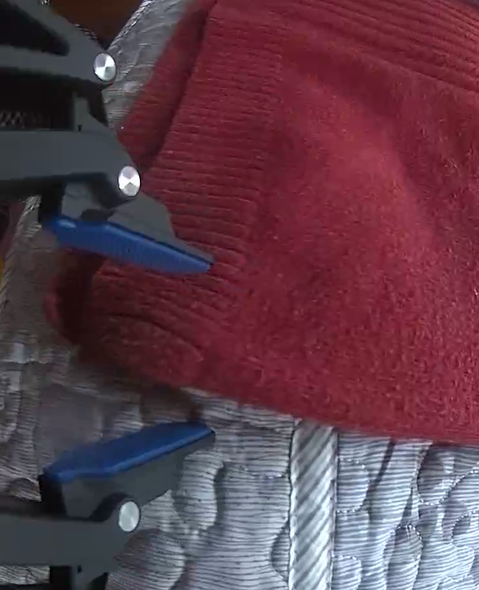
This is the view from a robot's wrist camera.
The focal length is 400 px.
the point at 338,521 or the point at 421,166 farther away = point at 421,166
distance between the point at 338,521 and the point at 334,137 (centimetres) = 17.5
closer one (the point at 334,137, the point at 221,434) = point at 221,434
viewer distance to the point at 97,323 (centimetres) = 13.4
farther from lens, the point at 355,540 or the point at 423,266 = point at 423,266
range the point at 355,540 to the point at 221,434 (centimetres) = 6.6
